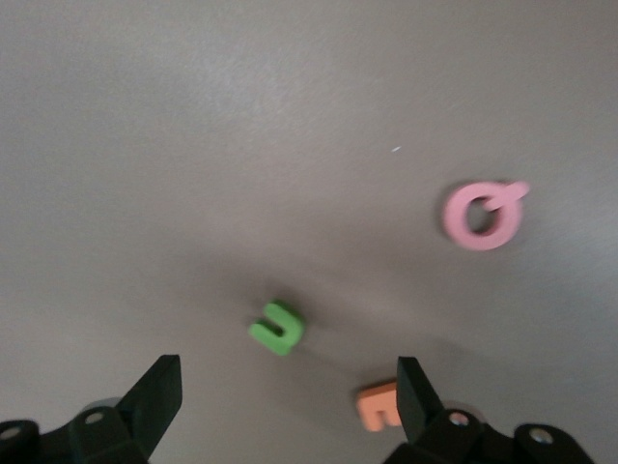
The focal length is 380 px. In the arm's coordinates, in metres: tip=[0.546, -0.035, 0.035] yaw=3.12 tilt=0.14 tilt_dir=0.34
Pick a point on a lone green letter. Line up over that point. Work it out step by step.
Lone green letter: pixel (278, 328)
Spot straight below the gripper: (303, 338)
Offset right in the picture: about -0.014 m
Offset up in the picture: about 0.006 m
Picture right, in the arm's axes = (cos(yaw), sin(yaw)) = (cos(3.12), sin(3.12)) = (-1.000, 0.022)
Picture up, in the arm's axes = (-sin(yaw), cos(yaw)) = (-0.022, -1.000)
Move = offset right * picture right + offset up * picture up = -0.014 * (-1.000, 0.022) + 0.006 * (-0.022, -1.000) = (0.014, -0.006) m
Target = tip + move = (0.546, -0.035) + (0.014, -0.006) = (0.560, -0.041) m
Length of the move = sqrt(0.014^2 + (-0.006)^2) = 0.015 m
Lined up before moving (within 0.02 m)? 0.015 < 0.02, so yes
